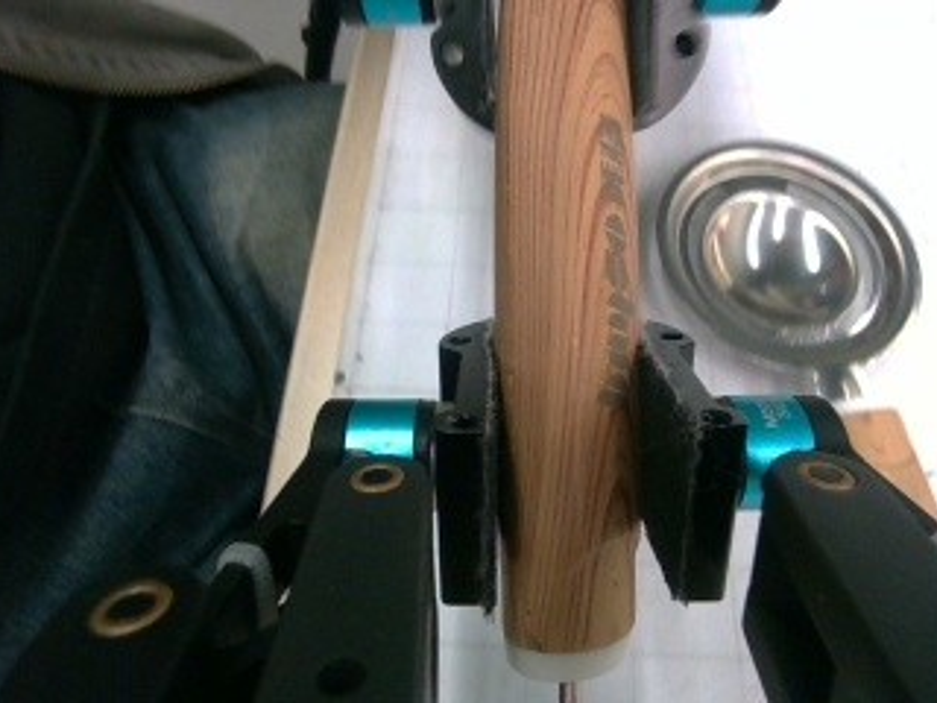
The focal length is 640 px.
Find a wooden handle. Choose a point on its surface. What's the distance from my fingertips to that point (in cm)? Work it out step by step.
Where the fingertips would meet: at (546, 387), depth ≈ 11.2 cm
Wooden handle: at (566, 200), depth ≈ 8.2 cm
Ahead = object depth − fingertip depth = 8.2 − 11.2 = -3.0 cm
Right of the fingertips ≈ 0.0 cm
Down from the fingertips ≈ -2.6 cm
Distance = √(ahead² + right² + down²) = √((-3.0)² + 0.0² + (-2.6)²) = 4.0 cm
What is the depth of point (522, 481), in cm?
8.5
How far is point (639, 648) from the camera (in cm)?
14.2
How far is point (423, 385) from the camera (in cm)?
16.8
